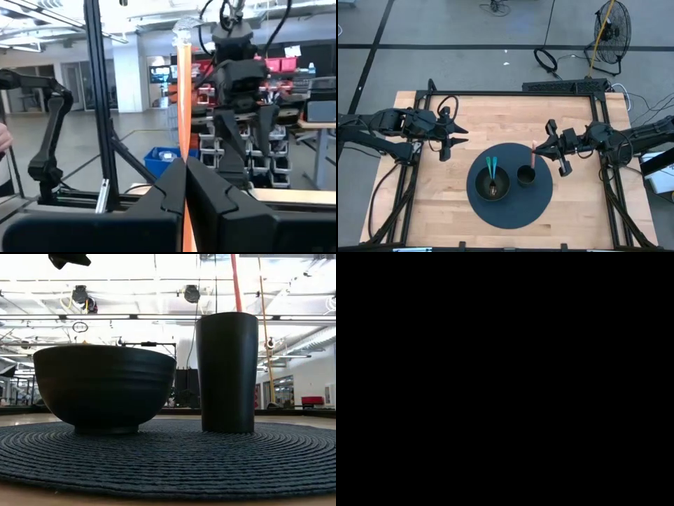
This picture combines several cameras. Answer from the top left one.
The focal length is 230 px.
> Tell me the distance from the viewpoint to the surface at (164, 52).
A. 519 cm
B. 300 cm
A.
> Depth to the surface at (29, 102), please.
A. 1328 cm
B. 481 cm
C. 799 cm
B.
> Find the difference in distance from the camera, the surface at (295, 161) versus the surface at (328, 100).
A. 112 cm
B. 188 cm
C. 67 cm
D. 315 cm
A.
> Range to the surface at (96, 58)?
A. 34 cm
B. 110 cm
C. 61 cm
C.
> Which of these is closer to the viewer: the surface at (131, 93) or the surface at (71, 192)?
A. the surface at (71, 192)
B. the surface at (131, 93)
A.
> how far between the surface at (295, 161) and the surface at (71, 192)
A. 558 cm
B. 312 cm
B.
